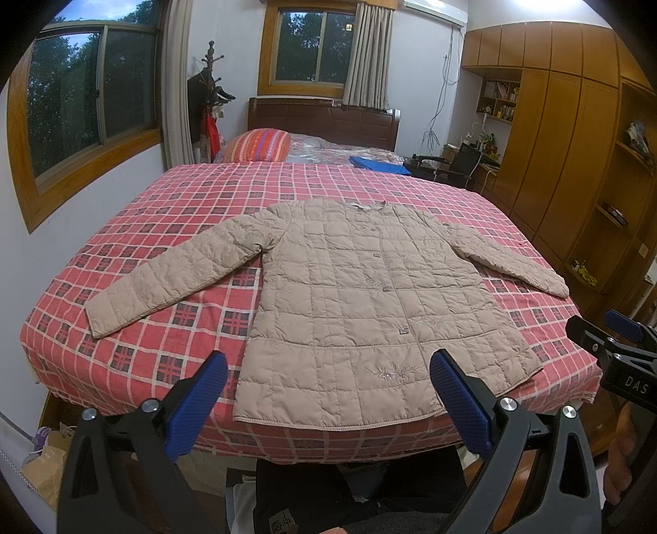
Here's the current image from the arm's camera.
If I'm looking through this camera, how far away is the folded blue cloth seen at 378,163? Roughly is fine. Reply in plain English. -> The z-distance from the camera to the folded blue cloth seen at 378,163 is 197 cm.
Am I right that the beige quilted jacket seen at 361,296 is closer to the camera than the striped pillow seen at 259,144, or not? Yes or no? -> yes
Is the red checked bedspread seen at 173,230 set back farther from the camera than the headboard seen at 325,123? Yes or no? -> no
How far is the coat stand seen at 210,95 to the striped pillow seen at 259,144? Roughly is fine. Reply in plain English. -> The striped pillow seen at 259,144 lies at a distance from the coat stand seen at 210,95 of about 113 cm.
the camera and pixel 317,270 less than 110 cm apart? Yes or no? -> yes
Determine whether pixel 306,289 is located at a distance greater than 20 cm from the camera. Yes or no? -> yes
